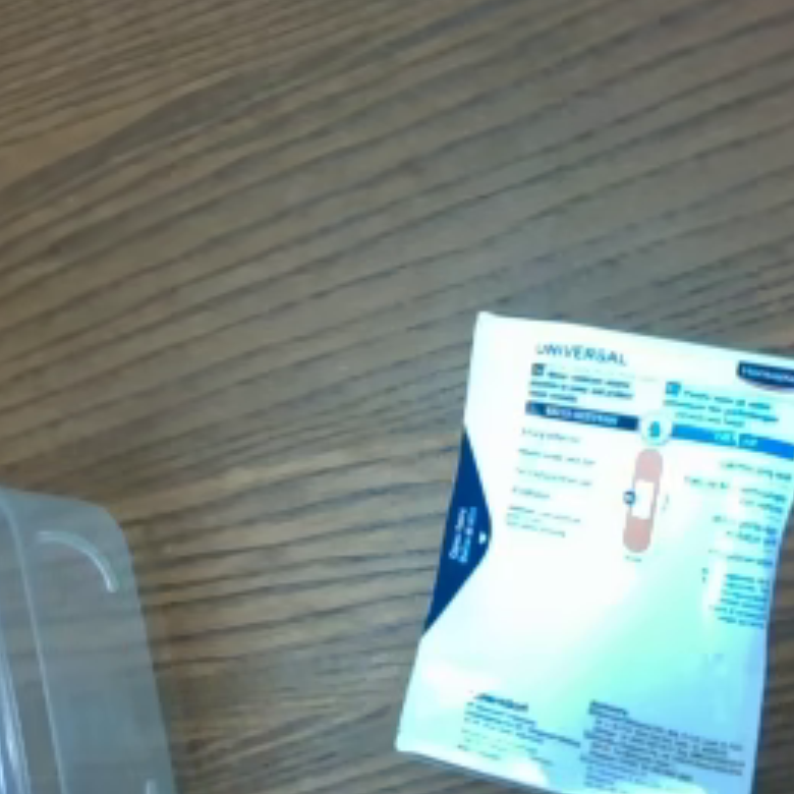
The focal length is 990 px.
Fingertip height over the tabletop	17.9 centimeters
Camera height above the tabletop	27.5 centimeters
